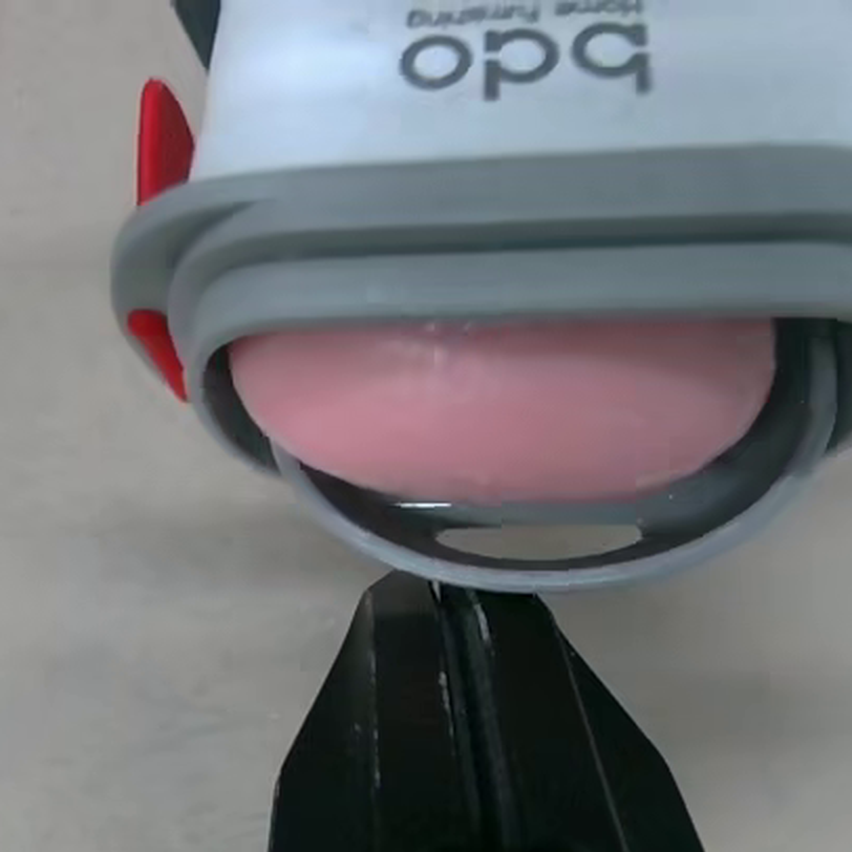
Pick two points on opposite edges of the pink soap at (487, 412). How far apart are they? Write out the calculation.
Actual size ~ 4.2 cm
Opposite edges: (253, 416), (759, 409)
Size in the image = sqrt((759 - 253)**2 + (416 - 409)**2) = 506 px
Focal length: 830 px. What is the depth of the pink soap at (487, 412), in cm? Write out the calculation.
Distance from the camera = focal length * actual size / size in the image = 830 * 4.2 / 506 = 6.9 cm
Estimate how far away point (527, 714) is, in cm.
6.6
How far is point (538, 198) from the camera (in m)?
0.061
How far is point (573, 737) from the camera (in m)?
0.065
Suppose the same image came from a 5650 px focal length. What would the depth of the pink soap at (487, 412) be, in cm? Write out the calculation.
Distance from the camera = focal length * actual size / size in the image = 5650 * 4.2 / 506 = 46.9 cm
